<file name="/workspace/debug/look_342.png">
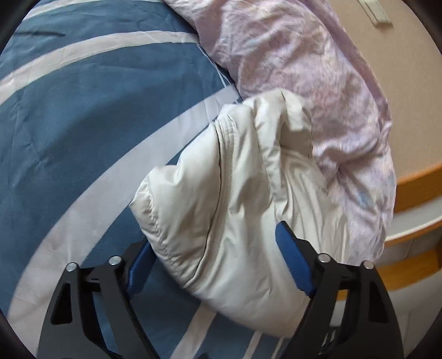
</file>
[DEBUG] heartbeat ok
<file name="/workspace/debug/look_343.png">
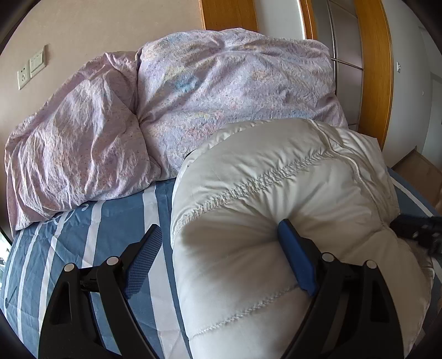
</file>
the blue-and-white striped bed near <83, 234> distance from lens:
240 millimeters
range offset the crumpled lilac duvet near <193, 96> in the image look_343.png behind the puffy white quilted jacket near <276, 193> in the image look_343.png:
214 millimeters
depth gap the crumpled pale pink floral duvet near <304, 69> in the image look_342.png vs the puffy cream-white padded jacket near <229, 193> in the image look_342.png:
104 millimeters
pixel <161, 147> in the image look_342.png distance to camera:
135 millimeters
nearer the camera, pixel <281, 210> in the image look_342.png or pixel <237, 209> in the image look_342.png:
Pixel <237, 209> in the image look_342.png
